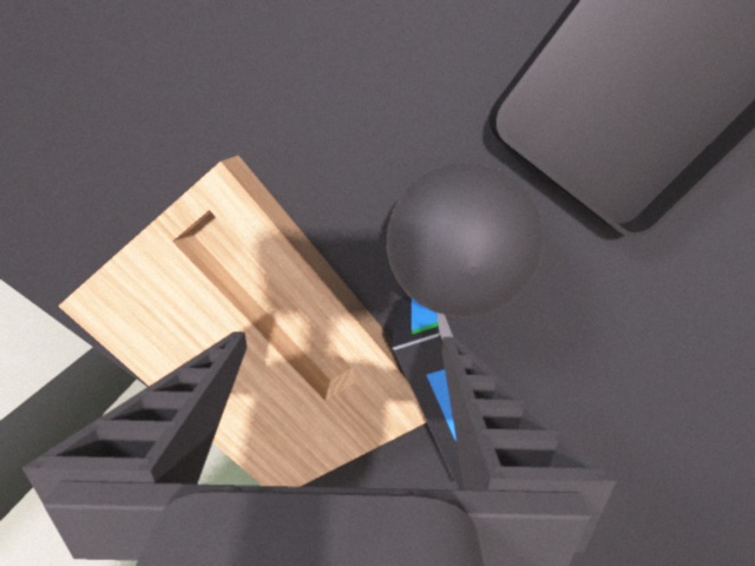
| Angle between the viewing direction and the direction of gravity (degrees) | 25 |
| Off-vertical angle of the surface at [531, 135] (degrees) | 90 |
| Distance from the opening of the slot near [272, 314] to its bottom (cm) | 1.8 |
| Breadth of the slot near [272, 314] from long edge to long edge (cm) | 2.7 |
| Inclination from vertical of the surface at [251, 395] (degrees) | 90 |
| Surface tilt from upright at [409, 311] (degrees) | 0 |
